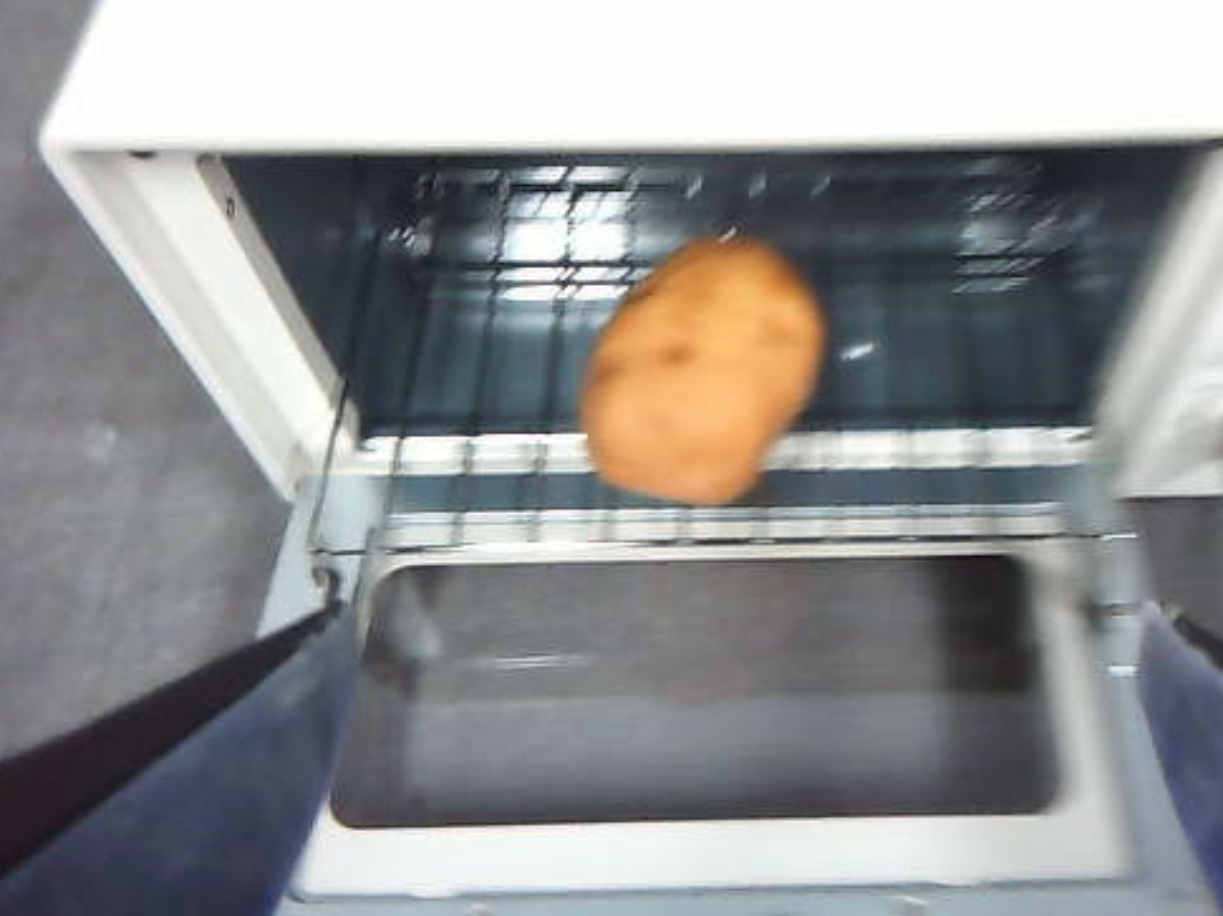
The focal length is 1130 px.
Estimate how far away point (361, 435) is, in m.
0.373
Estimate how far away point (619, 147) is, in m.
0.268
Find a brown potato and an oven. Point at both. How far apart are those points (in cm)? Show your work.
Brown potato: at (707, 359), depth: about 31.5 cm
Oven: at (606, 692), depth: about 39.6 cm
Gap in the image plane: about 11.9 cm
Depth gap = 39.6 - 31.5 = 8.1 cm
Distance = sqrt(gap in the image plane^2 + depth gap^2) = sqrt(11.9^2 + 8.1^2) = 14.4 cm
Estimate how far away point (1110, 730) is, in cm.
39.2
